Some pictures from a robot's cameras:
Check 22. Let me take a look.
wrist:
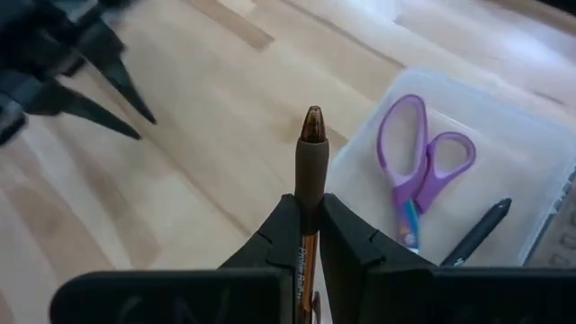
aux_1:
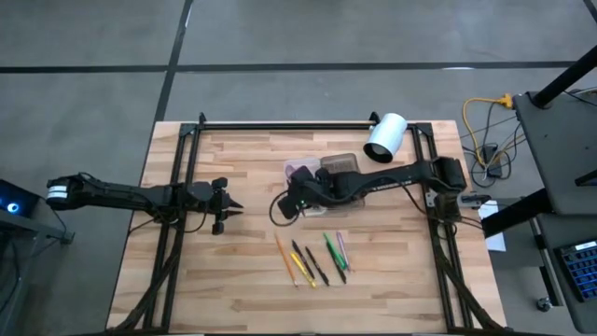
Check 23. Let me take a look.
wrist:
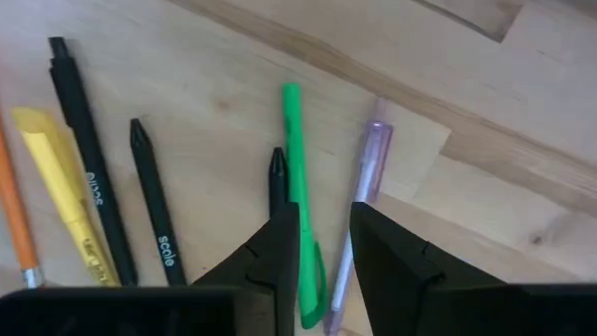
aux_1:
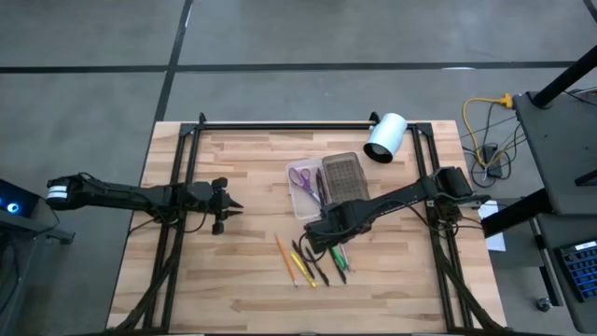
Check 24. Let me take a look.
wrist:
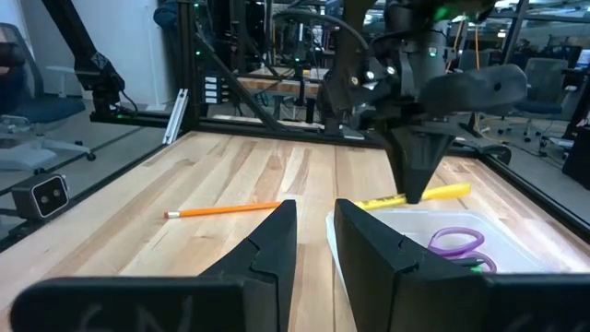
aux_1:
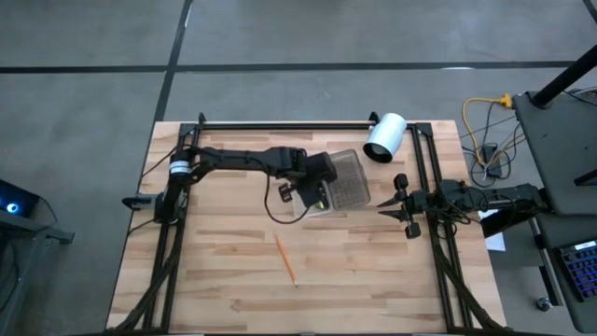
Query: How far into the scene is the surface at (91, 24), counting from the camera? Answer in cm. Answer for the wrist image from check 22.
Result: 22.4 cm
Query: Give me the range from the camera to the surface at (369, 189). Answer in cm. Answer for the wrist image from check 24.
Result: 53.6 cm
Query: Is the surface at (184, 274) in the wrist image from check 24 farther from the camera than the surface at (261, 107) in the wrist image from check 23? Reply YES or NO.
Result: YES
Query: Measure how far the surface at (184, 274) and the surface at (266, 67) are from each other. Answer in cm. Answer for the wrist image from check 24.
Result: 200.1 cm
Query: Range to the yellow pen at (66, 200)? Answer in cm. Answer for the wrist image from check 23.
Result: 17.3 cm
